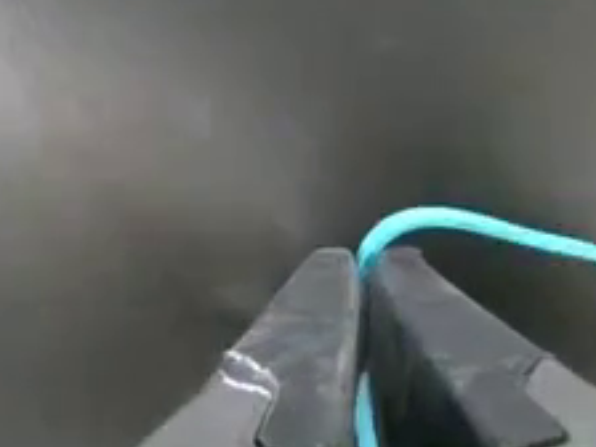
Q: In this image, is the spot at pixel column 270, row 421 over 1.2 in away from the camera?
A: yes
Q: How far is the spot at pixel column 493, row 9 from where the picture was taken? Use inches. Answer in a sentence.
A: The spot at pixel column 493, row 9 lies at roughly 4.6 in from the camera.
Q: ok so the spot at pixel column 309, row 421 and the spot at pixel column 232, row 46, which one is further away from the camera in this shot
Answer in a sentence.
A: Of the spot at pixel column 309, row 421 and the spot at pixel column 232, row 46, the one with the larger depth is the spot at pixel column 232, row 46.
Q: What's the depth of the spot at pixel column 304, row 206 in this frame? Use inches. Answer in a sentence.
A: The camera's distance to the spot at pixel column 304, row 206 comes out to 4.8 in.
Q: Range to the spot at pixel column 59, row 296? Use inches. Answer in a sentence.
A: The range from the camera to the spot at pixel column 59, row 296 is 5.0 in.
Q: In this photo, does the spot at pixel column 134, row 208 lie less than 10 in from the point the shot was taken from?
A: yes
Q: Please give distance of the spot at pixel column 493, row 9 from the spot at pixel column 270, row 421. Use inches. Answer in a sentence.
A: The vector from the spot at pixel column 493, row 9 to the spot at pixel column 270, row 421 has a length of 2.9 in.
